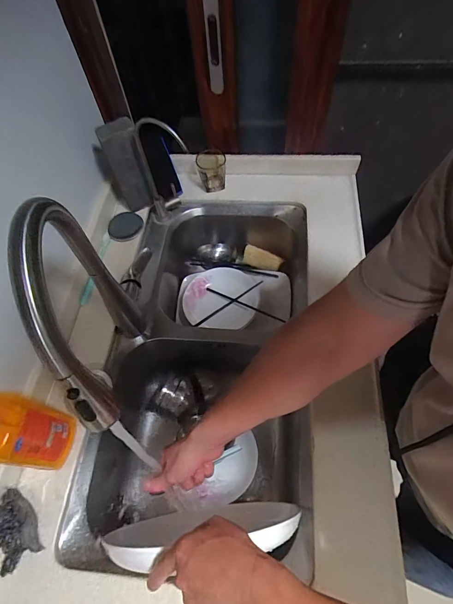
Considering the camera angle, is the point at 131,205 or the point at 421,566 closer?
the point at 421,566

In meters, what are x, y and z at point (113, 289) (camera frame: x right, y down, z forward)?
(-0.197, -0.021, 0.585)

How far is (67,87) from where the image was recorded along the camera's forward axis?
0.861m

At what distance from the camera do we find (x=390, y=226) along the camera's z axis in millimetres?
968

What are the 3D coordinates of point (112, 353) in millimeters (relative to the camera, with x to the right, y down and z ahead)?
(-231, 104, 679)

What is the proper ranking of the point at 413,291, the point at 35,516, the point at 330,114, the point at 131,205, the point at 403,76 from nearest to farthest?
the point at 413,291
the point at 35,516
the point at 403,76
the point at 330,114
the point at 131,205

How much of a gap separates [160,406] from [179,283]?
35.0cm

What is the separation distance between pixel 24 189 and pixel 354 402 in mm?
1229

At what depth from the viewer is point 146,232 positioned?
0.840 m

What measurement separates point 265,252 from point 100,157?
19.43 inches

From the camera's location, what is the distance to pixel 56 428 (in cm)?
53.9

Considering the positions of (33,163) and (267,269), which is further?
(33,163)

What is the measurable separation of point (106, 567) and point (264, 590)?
31.9cm

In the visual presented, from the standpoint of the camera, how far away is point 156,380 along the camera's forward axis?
2.706 feet

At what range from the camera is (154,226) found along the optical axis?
84.6 cm

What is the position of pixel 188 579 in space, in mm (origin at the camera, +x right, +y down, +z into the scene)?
(-38, 279, 338)

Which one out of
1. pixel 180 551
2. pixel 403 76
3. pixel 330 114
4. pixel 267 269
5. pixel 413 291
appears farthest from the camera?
pixel 267 269

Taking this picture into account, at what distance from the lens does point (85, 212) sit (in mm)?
1442

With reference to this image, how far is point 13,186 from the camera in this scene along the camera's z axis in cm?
113.3

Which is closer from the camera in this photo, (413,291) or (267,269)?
(413,291)

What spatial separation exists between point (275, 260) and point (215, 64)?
47.6 cm

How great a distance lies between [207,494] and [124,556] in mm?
290

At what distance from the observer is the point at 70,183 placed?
4.182ft
